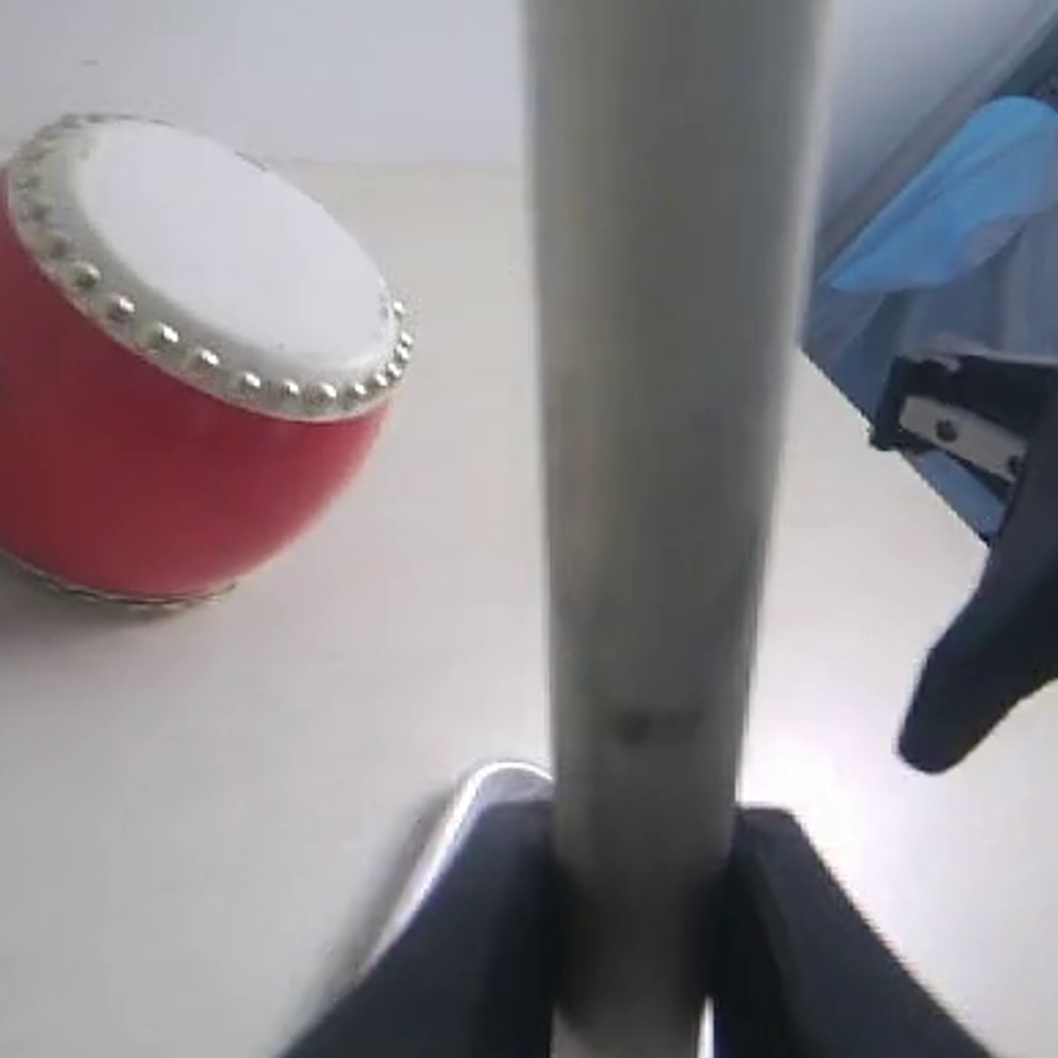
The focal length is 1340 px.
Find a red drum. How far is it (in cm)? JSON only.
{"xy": [157, 356], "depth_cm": 35.3}
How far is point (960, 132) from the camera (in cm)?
142.3
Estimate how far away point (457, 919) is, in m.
0.09
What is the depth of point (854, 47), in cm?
110.5
